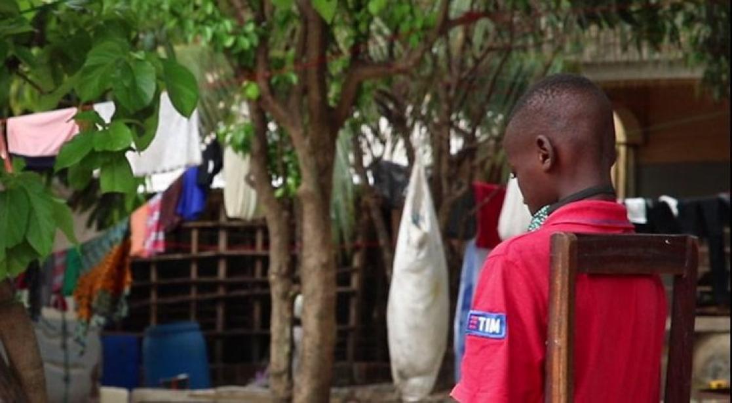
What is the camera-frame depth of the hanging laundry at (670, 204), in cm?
1137.5
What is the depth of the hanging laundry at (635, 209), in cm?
1116.4
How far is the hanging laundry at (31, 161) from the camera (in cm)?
846.9
